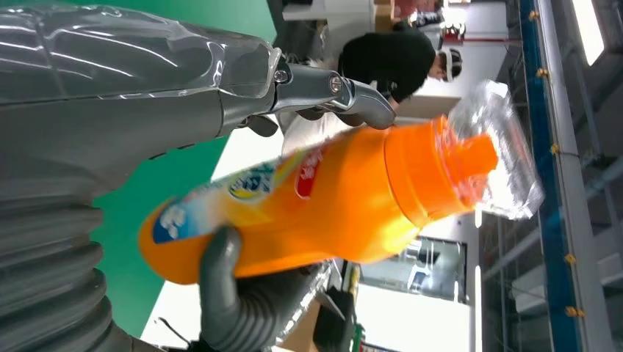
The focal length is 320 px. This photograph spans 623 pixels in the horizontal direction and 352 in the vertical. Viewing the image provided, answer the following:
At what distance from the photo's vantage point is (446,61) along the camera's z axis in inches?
75.46

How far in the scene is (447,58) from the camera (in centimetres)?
191.5

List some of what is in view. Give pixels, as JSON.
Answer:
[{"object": "bottle", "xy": [316, 213]}]
